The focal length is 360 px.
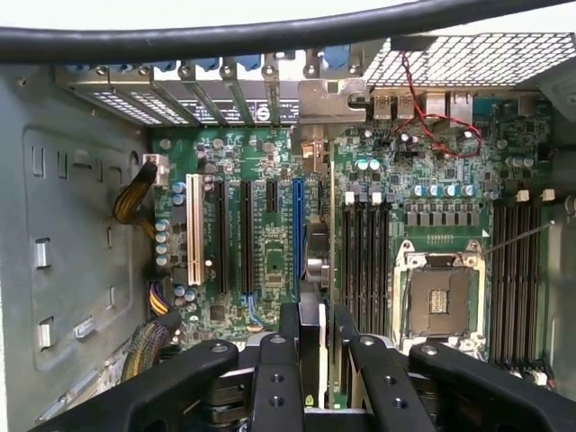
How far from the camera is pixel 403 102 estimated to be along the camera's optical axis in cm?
26.5

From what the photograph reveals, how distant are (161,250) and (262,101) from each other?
14.4cm

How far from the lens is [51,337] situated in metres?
0.169

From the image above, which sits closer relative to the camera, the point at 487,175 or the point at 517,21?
the point at 517,21

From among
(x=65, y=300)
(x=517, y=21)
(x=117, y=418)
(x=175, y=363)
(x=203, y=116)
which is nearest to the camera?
(x=117, y=418)

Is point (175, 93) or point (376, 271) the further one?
point (376, 271)

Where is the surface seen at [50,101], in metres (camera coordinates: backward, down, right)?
(-0.169, -0.057, -0.114)

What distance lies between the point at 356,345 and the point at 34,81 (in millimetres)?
176

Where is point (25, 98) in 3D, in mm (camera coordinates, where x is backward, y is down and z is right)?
(-153, -53, -114)

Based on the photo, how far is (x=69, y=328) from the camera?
0.609 ft

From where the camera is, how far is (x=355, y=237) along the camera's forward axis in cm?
28.5

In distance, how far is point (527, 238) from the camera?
28.8 cm

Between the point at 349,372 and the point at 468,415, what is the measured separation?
0.109 ft

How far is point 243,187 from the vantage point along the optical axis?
0.277 m

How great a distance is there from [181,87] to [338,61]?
0.268 ft

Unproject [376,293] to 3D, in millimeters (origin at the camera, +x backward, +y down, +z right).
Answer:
(-288, 60, 73)

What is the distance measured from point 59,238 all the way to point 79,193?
29 millimetres

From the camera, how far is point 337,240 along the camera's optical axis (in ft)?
0.939

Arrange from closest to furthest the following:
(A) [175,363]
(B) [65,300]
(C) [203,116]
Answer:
1. (A) [175,363]
2. (B) [65,300]
3. (C) [203,116]

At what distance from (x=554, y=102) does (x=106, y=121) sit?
295 mm

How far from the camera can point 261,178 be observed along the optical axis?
11.24 inches

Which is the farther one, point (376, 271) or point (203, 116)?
point (376, 271)

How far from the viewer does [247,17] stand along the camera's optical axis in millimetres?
128
